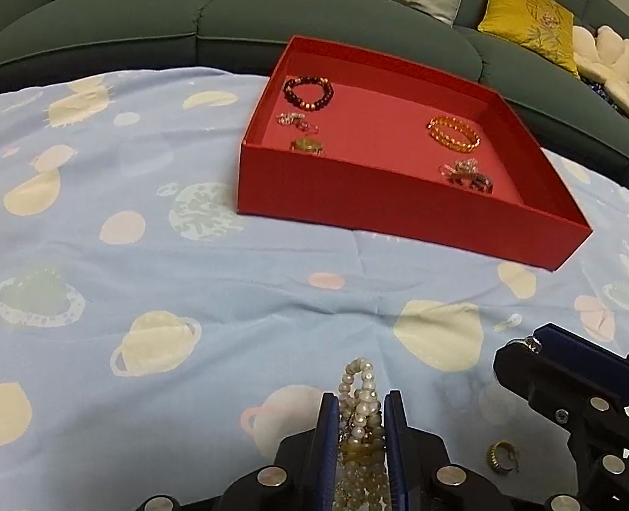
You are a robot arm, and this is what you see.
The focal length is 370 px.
Compute the depth of the spot at pixel (x=111, y=372) in camera coordinates. Tell me briefly. Approximately 5.6 in.
How far is the spot at pixel (x=287, y=70) from where the picture was taken? Tell me briefly. Around 14.5 in.
Judging from the image, how far is the spot at pixel (x=55, y=231) from the spot at pixel (x=452, y=116)? Tell me briefly. Somewhere around 15.8 in.
Less than 6 in between the lens and the spot at pixel (x=527, y=312)? No
Depth estimate for the spot at pixel (x=601, y=231), please. Tell me briefly. About 12.3 in.
Which is farther from the spot the photo was taken from, the spot at pixel (x=178, y=297) or the spot at pixel (x=452, y=116)? Tell me briefly. That's the spot at pixel (x=452, y=116).
How far are the spot at pixel (x=287, y=70) and the spot at pixel (x=178, y=297) from each other? Tell me briefly. 11.5 in or so.
Estimate how far from the lens the spot at pixel (x=55, y=231) is. Tell me briefly. Its depth is about 7.5 in.
